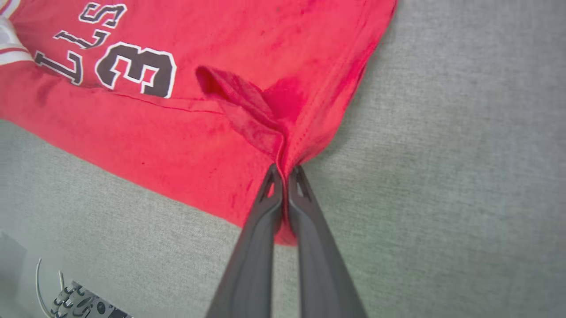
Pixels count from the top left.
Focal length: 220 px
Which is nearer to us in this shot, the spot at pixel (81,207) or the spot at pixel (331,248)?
The spot at pixel (331,248) is nearer.
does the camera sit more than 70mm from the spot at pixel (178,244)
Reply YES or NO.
YES
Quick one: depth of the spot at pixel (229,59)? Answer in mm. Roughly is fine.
It's about 155mm away.
